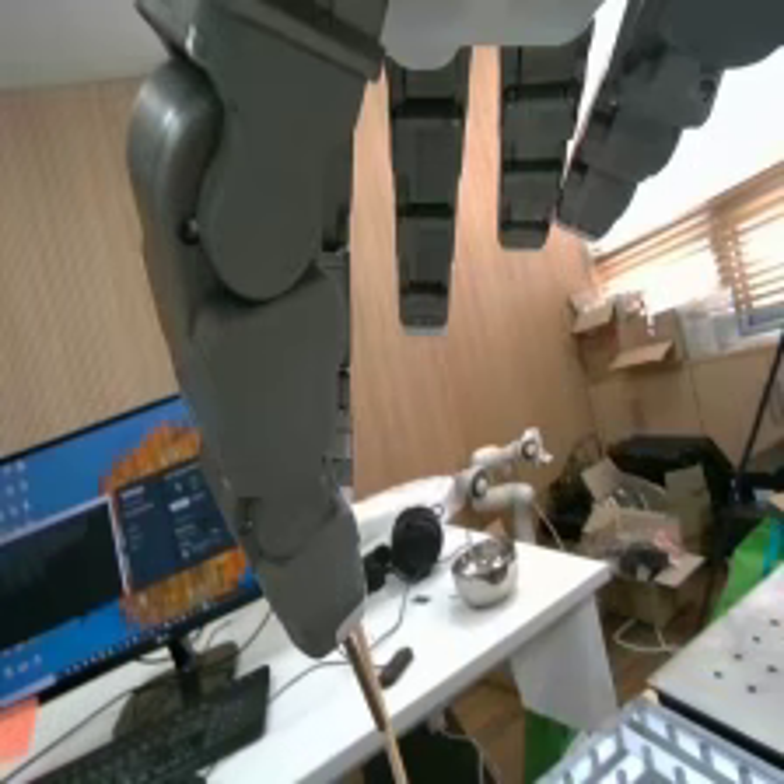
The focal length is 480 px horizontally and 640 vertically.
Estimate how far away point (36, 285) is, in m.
2.277
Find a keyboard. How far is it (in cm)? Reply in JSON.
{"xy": [173, 750], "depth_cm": 66.7}
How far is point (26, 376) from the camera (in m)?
2.237
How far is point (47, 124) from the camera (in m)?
2.338
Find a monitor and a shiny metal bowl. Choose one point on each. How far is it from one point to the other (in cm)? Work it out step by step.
Monitor: pixel (117, 544), depth ≈ 85.2 cm
Shiny metal bowl: pixel (484, 572), depth ≈ 75.6 cm
Gap in the image plane ≈ 63.9 cm
Depth gap = 85.2 - 75.6 = 9.6 cm
Total distance = sqrt(gap in the image plane^2 + depth gap^2) = sqrt(63.9^2 + 9.6^2) = 64.6 cm
